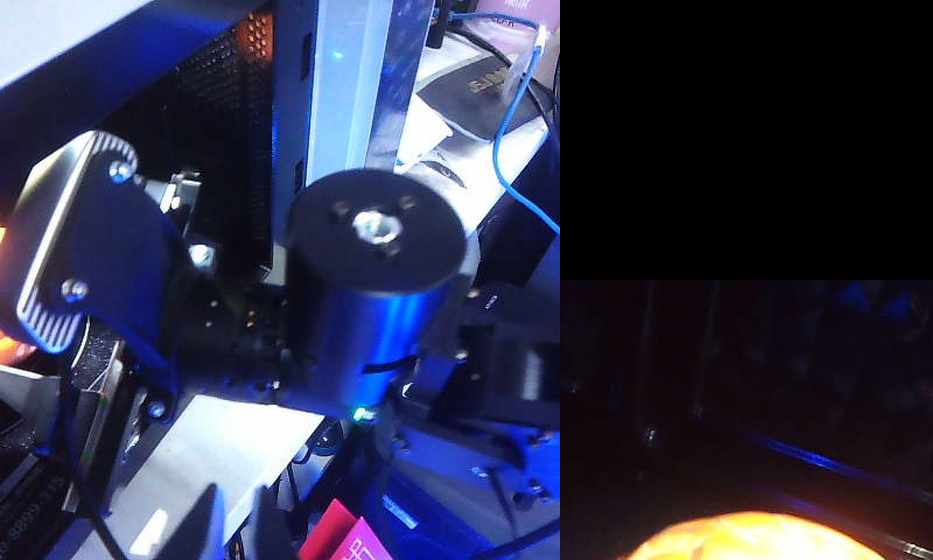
> Give the depth of pixel (703,558) relative to the camera.
0.091 metres
> please estimate depth for pixel (707,557)
0.091 metres
> From where this photo was taken, how far away is pixel (803,555)?
0.094 metres
> What depth would a depth sensor at the camera report for pixel (846,547)?
0.100 metres
> What is the distance between pixel (803,555) and pixel (707,557), measured point to point?
0.017 metres
